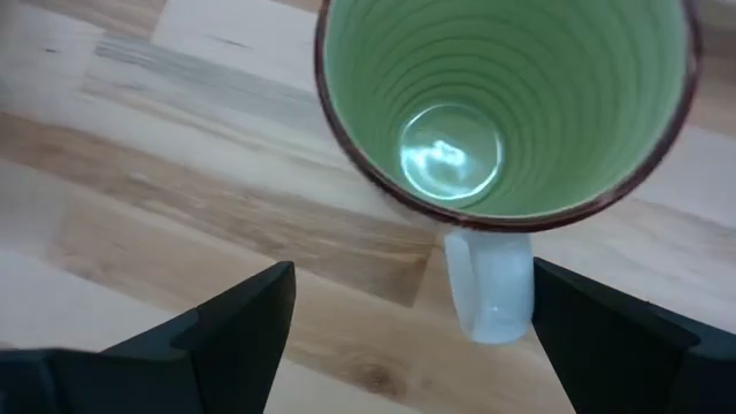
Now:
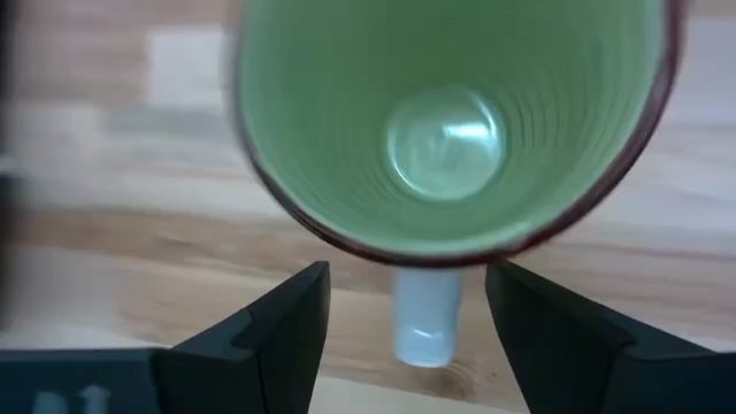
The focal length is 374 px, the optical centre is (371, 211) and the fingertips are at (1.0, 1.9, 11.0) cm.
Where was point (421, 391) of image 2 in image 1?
[356, 384]
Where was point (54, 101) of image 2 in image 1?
[52, 10]
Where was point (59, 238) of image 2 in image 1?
[12, 150]
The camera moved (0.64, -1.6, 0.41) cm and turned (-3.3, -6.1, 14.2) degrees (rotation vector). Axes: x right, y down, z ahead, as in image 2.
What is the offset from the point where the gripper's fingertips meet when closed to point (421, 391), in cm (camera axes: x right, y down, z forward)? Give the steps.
In image 1: (356, 384)
Lens distortion: small
Corrected for the turn = (356, 384) rotated by (3.3, 6.1, -14.2) degrees = (435, 353)
Disparity in y = 353 - 391 = -38 px
Pixels from centre = 353 - 211 = 142 px
Depth = (focal length * move down - pixels from centre * move ahead) / disparity = (374 * (-1.6) - 142 * 0.41) / (-38) = (-598.4 - 58.22) / (-38) = -656.62 / (-38) = 17.3 cm
Right of the camera = (x - centre x) * depth / focal length = (421 - 371) * 17.3 / 374 = 2.3 cm
Down from the camera = (y - centre y) * depth / focal length = (391 - 211) * 17.3 / 374 = 8.3 cm
From the fingertips = (right, down, depth) - fingertips = (2.3, 8.3, 17.3) - (1.0, 1.9, 11.0) = (1.3, 6.4, 6.3) cm
Between the fingers? no
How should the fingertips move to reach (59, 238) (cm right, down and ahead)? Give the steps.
In image 1: (12, 150)
Lens distortion: small
Corrected for the turn = (12, 150) rotated by (3.3, 6.1, -14.2) degrees = (74, 212)
Disparity in y = 212 - 238 = -26 px
Pixels from centre = 212 - 211 = 1 px
Depth = (focal length * move down - pixels from centre * move ahead) / disparity = (374 * (-1.6) - 1 * 0.41) / (-26) = (-598.4 - 0.41) / (-26) = -598.81 / (-26) = 23.0 cm
Right of the camera: about -19.5 cm
Down from the camera: about 1.7 cm
From the fingertips = (right, down, depth) - fingertips = (-19.5, 1.7, 23.0) - (1.0, 1.9, 11.0) = (-20.5, -0.2, 12.0) cm
Between the fingers? no
